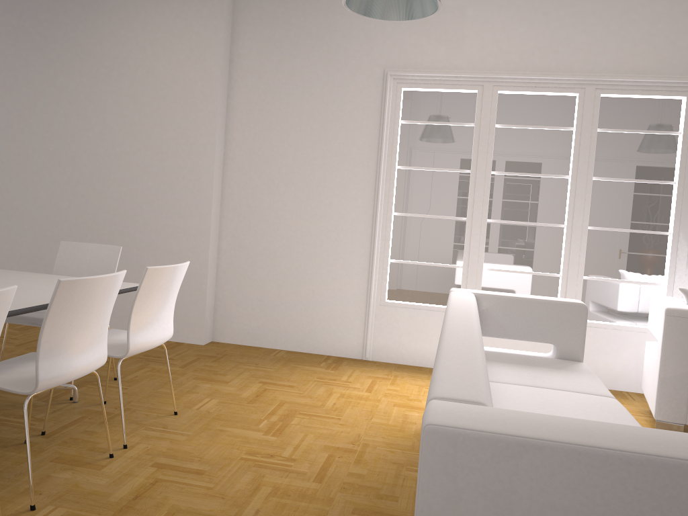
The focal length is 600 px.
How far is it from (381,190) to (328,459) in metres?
2.63

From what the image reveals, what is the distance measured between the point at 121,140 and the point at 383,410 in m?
3.41

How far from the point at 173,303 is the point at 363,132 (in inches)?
96.8

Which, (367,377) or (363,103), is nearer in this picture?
(367,377)

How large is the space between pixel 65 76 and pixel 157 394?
3.30 meters

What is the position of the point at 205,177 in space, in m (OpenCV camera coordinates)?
(-1.23, -0.60, 5.28)

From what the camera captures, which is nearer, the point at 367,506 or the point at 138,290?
the point at 367,506

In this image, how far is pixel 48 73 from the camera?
555cm

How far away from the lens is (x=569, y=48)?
15.8 feet

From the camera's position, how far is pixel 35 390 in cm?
239

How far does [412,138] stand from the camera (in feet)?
16.8

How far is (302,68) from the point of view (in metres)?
5.25

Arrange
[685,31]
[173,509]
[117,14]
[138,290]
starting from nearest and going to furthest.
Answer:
[173,509] < [138,290] < [685,31] < [117,14]

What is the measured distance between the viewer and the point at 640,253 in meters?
4.81

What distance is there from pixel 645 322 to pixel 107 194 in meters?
4.78

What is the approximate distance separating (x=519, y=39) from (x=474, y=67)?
414 millimetres

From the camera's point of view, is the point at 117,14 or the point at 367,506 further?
the point at 117,14

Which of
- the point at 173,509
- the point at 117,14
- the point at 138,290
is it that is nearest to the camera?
the point at 173,509

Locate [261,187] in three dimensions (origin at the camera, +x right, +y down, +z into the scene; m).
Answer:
(-0.75, -0.52, 5.37)

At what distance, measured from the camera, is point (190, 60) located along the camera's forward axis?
17.3 feet

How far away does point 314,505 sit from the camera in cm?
257

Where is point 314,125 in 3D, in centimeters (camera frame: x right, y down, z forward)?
(-26, -106, 525)

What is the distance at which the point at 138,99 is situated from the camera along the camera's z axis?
17.6 ft
